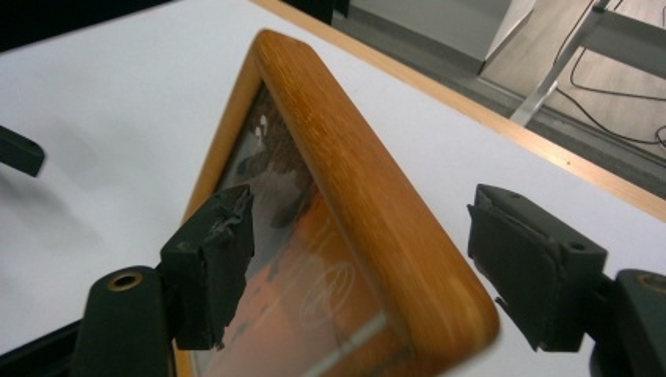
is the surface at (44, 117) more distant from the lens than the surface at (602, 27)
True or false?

false

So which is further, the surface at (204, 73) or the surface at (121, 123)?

the surface at (204, 73)

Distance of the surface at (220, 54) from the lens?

386 mm

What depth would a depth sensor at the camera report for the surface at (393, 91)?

374 mm

